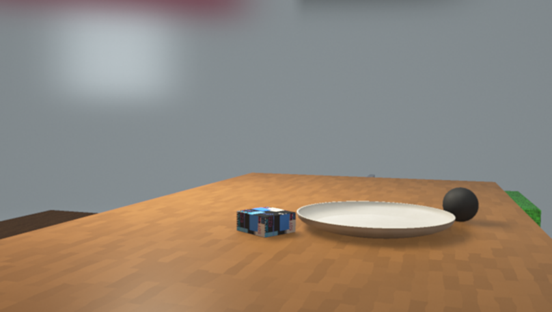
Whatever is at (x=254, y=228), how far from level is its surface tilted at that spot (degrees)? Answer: 90
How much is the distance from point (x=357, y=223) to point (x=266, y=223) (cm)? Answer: 19.4
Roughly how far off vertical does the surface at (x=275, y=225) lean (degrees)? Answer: 0
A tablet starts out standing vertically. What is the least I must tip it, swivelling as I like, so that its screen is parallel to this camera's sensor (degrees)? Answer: 4
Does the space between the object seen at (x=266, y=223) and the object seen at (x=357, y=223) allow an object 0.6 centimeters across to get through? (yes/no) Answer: Yes.
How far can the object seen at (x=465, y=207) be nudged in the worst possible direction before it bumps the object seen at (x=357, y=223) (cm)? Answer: 1.8
